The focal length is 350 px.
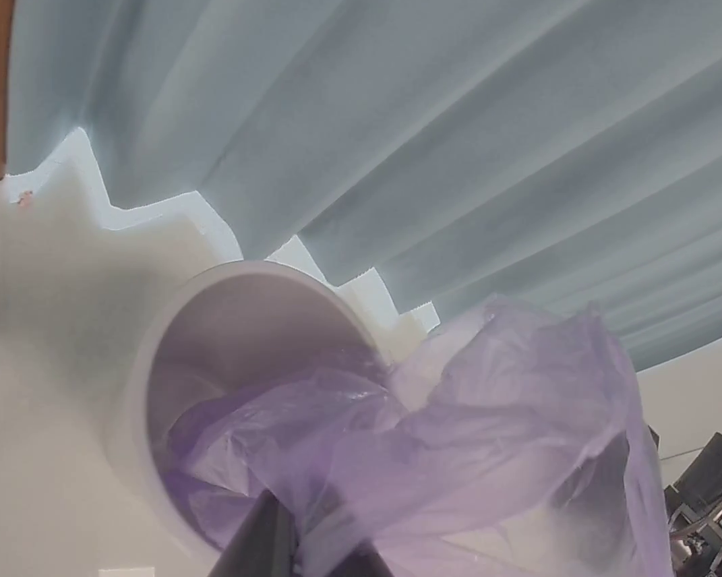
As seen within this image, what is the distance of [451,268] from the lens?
65.6cm

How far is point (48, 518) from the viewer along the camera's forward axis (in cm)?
21.0

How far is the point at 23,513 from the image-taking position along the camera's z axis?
0.635 ft

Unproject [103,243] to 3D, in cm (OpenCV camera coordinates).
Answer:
(-32.6, -6.2, 36.9)

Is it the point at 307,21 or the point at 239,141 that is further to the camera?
the point at 239,141

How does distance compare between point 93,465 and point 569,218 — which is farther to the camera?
point 569,218

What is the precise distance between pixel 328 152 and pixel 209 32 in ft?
0.618

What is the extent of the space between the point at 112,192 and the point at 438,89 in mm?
394

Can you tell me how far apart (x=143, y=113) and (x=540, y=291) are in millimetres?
790

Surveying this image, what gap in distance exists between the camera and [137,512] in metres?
0.282

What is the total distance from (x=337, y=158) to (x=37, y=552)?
0.533m

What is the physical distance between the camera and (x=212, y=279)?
221 millimetres

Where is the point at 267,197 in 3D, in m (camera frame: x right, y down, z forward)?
(-0.122, -0.124, 0.449)

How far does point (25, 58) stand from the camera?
18.6 cm

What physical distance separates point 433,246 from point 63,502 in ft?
2.174

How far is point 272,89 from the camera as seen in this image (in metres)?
0.380

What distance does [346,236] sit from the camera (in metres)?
0.570

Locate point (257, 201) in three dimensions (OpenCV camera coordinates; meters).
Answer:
(-0.139, -0.120, 0.457)

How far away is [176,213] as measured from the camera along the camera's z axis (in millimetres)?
468

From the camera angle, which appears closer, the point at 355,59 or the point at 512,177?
the point at 355,59

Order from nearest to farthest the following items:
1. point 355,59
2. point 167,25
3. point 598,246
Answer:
point 167,25 < point 355,59 < point 598,246

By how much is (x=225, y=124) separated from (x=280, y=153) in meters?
0.078

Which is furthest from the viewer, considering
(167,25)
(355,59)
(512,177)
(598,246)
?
(598,246)
